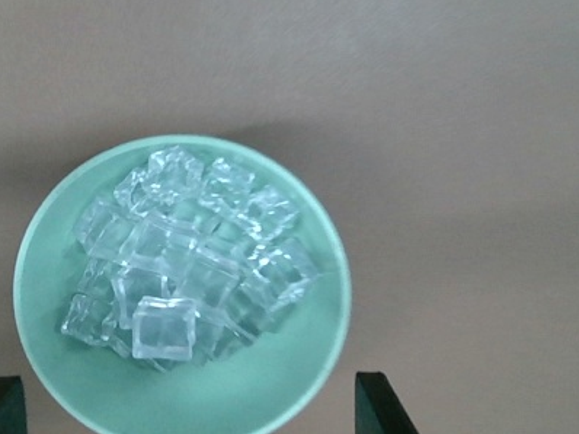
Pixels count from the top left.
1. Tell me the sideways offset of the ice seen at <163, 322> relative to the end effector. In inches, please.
Left 0.7 in
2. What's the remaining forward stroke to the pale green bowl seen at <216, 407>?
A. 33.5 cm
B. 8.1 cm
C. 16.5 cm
B
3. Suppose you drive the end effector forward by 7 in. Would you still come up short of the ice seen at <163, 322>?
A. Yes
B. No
B
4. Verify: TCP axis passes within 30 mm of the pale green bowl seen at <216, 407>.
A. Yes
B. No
B
